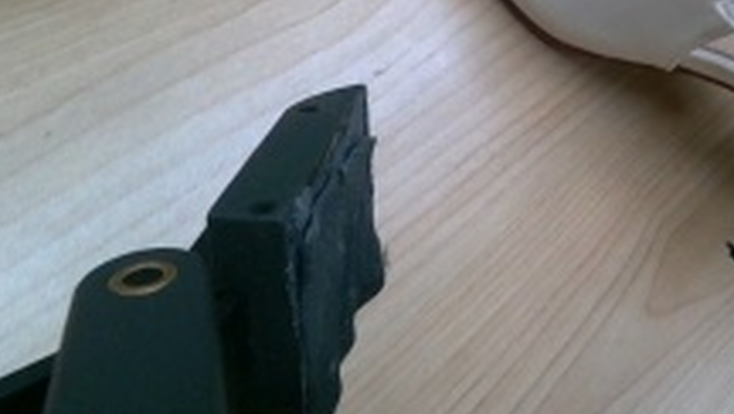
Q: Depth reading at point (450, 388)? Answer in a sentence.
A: Point (450, 388) is at a depth of 17.4 centimeters.
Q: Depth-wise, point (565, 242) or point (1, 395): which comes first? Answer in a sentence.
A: Of point (565, 242) and point (1, 395), nearest the camera position is point (1, 395).
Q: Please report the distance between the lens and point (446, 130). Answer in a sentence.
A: Measured from the camera, point (446, 130) is 19.4 centimeters away.
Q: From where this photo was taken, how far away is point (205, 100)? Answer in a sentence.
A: Looking through the camera, point (205, 100) is about 18.0 centimeters away.
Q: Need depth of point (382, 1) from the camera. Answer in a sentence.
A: Point (382, 1) is at a depth of 20.1 centimeters.
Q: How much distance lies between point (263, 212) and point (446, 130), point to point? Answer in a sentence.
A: Taking depth into account, point (263, 212) and point (446, 130) are 12.2 centimeters apart.
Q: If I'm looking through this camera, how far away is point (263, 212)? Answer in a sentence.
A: Looking through the camera, point (263, 212) is about 7.8 centimeters away.
